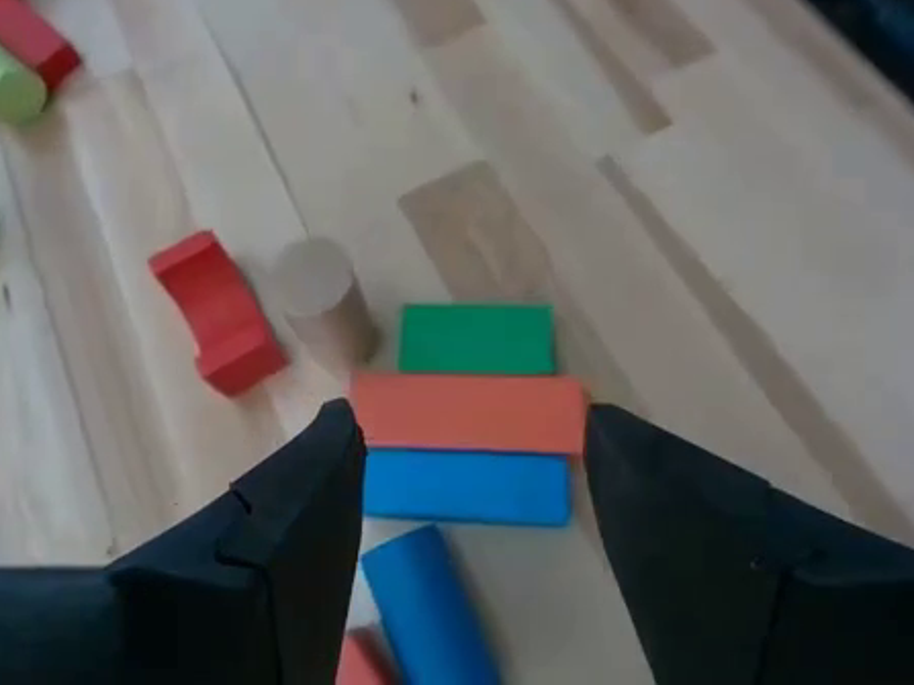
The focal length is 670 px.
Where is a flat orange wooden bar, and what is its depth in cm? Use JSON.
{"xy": [467, 409], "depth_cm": 25.3}
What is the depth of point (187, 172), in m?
0.325
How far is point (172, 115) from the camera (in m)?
0.340
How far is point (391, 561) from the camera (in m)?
0.221
